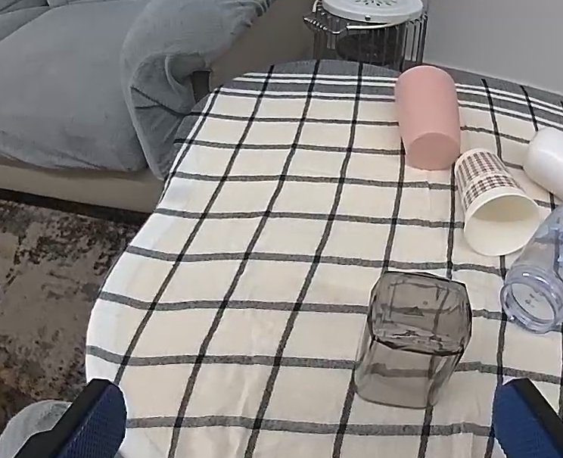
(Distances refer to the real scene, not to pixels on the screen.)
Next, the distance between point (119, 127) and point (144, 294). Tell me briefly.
Estimated: 436 millimeters.

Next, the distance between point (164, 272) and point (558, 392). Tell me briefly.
Estimated: 349 millimeters.

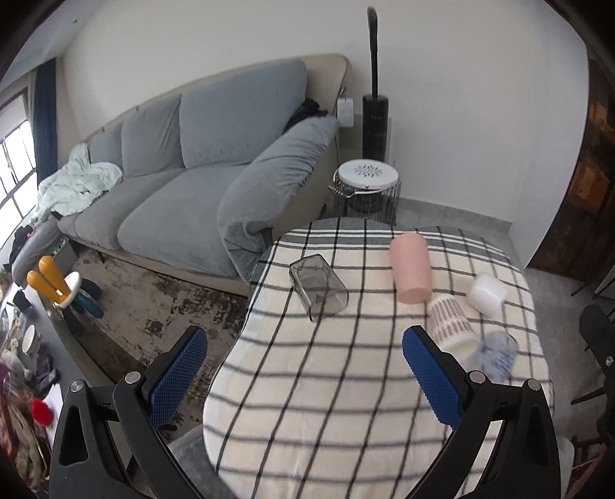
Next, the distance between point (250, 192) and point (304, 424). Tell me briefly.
Estimated: 437 millimeters.

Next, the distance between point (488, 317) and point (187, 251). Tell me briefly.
Estimated: 794 millimeters.

